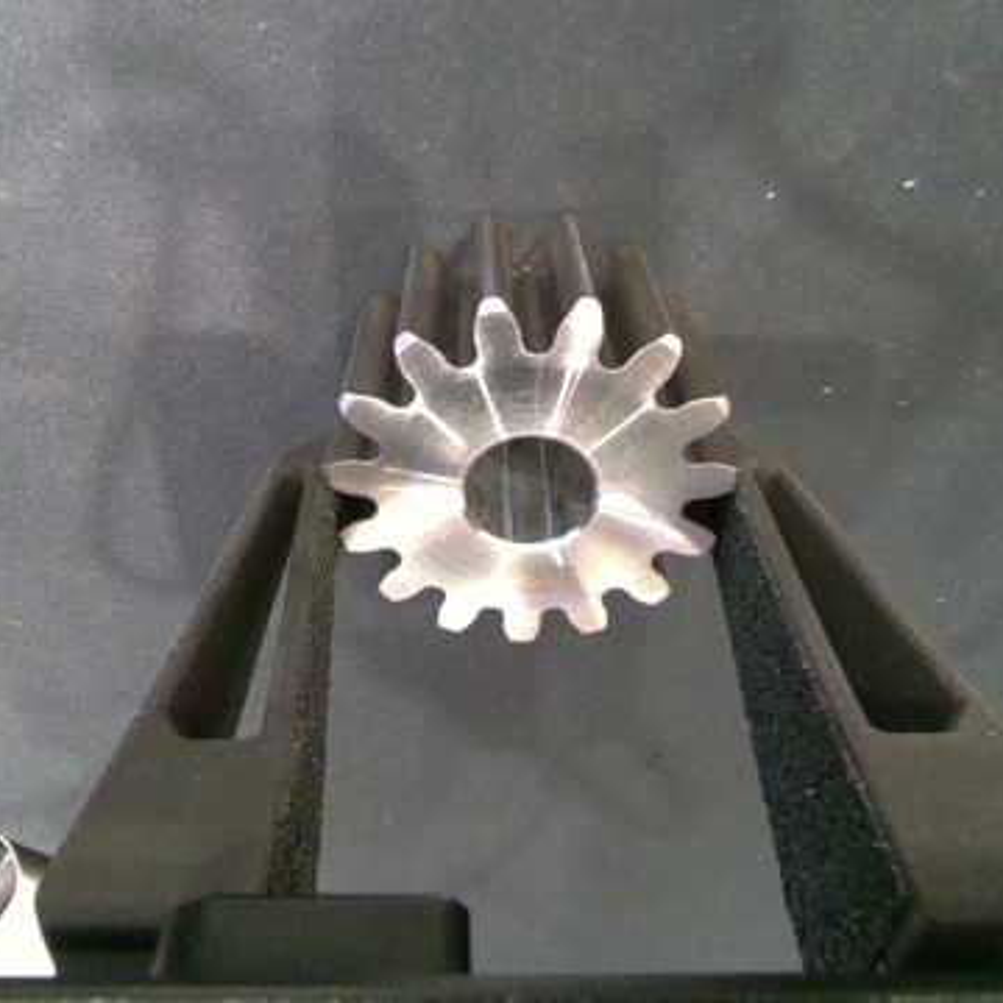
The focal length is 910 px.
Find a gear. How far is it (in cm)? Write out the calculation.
Position in the image: (555, 408)
Opposite edges: (327, 468), (734, 468)
Apparent size = 734 - 327 = 407 px
Real size: about 4.5 cm
Depth = focal length * real size / apparent size = 910 * 4.5 / 407 = 10.1 cm
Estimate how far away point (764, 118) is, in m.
0.114
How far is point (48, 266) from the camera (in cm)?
12.9
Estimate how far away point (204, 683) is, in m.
0.086
